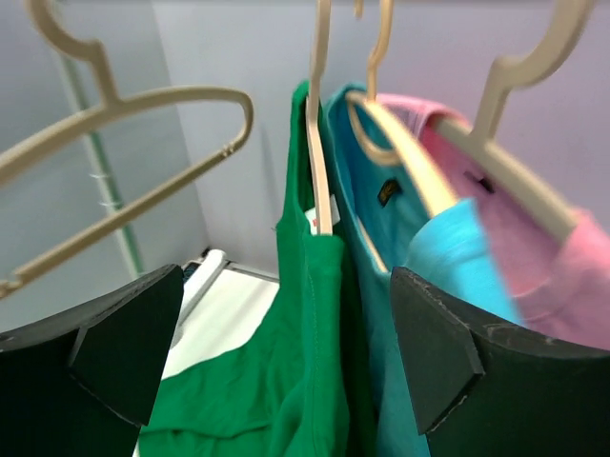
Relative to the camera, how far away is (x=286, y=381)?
0.50m

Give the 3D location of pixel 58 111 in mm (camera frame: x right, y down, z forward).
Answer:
(-276, -139, 427)

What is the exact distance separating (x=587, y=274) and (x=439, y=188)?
8.9 cm

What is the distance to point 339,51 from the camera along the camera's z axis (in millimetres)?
451

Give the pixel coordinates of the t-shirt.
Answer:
(300,371)

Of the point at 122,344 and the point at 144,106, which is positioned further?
the point at 144,106

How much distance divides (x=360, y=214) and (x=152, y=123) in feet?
1.31

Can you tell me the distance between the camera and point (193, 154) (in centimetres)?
64.2

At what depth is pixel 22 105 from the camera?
39.2 centimetres

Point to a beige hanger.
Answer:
(320, 162)

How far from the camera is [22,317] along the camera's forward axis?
43.4 centimetres

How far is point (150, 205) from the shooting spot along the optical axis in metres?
0.40

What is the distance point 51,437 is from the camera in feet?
0.25

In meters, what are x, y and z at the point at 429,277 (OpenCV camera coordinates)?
(0.060, 0.021, 0.171)

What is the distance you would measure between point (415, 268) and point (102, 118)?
297mm

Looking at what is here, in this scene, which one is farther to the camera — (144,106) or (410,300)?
(144,106)

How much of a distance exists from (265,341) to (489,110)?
1.429ft

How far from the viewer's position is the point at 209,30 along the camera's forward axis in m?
0.50

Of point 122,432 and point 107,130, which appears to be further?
point 107,130
